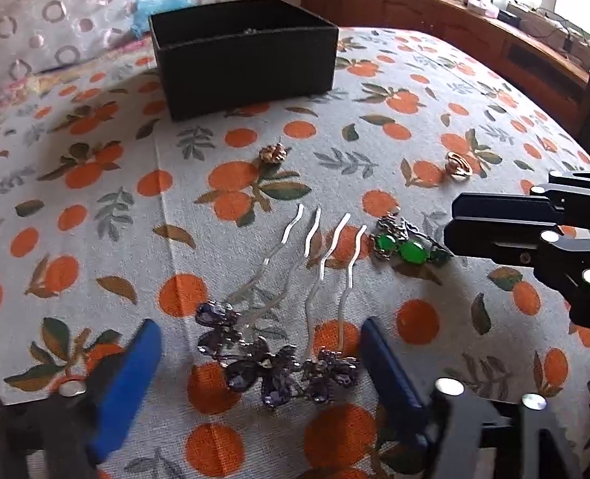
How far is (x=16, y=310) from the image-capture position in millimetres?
112

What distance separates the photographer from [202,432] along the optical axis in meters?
0.096

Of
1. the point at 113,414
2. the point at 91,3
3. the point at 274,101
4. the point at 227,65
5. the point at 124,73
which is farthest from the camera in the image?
the point at 91,3

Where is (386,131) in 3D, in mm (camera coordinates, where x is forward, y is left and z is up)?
(211, -65, 74)

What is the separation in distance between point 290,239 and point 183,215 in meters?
0.054

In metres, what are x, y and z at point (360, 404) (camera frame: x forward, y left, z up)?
(0.107, -0.026, -0.061)

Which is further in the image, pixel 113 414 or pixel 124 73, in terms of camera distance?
pixel 124 73

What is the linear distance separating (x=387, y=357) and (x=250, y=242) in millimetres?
81

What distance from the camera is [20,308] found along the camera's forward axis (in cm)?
11.3

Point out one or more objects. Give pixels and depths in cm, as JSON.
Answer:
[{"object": "low cabinet", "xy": [446, 19], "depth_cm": 106.3}, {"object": "black box", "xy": [244, 58], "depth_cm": 18.6}]

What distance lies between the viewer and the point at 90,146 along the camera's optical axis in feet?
0.614

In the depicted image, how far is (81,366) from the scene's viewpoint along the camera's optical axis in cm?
10.3

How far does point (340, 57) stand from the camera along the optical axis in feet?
0.951

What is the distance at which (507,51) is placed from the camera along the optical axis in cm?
90.2

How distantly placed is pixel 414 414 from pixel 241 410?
0.062 metres

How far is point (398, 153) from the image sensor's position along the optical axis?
0.647 ft

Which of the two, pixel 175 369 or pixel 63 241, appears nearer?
pixel 175 369

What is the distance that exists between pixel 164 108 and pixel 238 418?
21.5 centimetres
